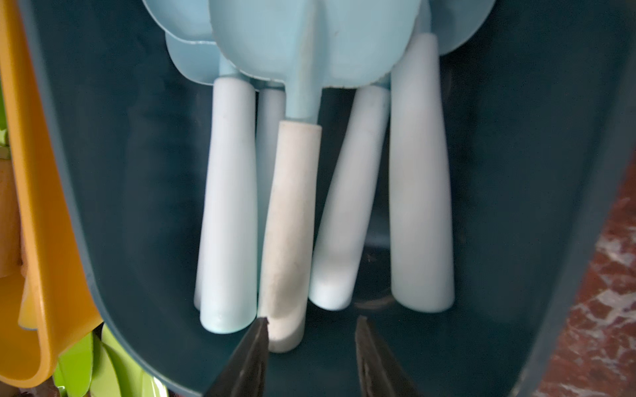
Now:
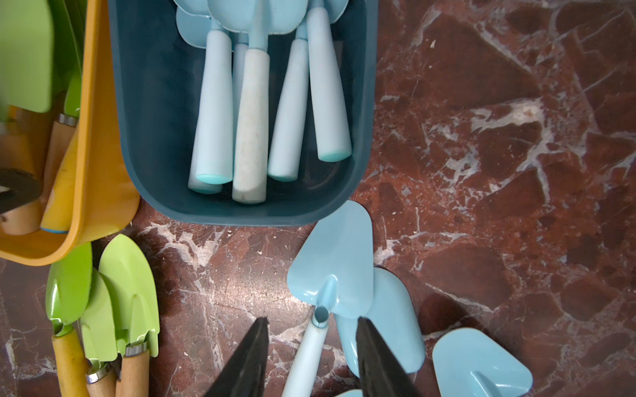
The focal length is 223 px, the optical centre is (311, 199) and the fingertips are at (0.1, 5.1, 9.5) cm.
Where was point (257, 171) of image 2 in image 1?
[294, 313]
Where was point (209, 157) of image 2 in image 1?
[218, 302]
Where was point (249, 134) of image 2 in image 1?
[284, 263]
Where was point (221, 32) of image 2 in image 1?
[236, 81]
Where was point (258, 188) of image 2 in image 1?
[294, 333]
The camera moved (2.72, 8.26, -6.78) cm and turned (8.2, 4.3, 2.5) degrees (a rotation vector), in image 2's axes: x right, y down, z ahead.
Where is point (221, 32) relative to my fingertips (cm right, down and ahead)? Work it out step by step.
In image 1: (236, 81)
Lens distortion: small, but non-square pixels can throw off triangulation
Depth by eye: about 16.6 cm
Right of the camera: about -6.8 cm
Down from the camera: about -11.6 cm
Offset = (right, down, depth) - fingertips = (-6.8, -11.6, 16.6) - (0.1, 5.1, 9.5) = (-6.9, -16.7, 7.1) cm
Would closing now pinch that exact spot? no
